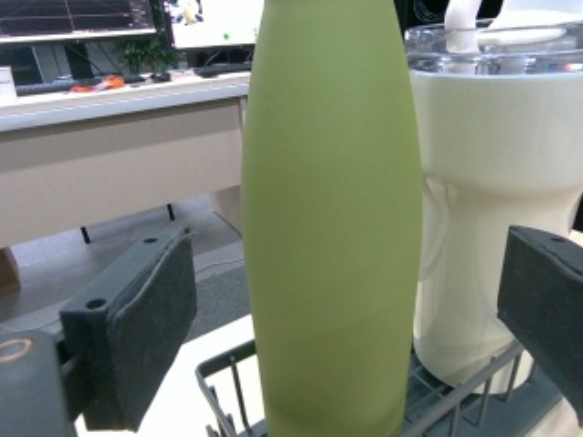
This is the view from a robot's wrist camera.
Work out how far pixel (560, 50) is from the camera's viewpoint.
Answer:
Pixel (560, 50) sits about 14.3 cm away.
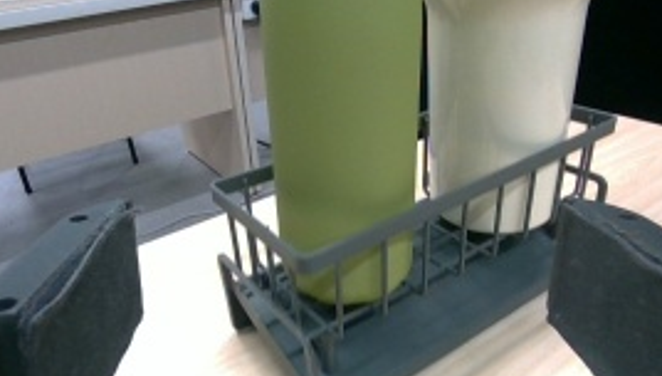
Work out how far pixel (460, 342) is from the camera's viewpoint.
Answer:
Pixel (460, 342) sits about 31.4 cm away.
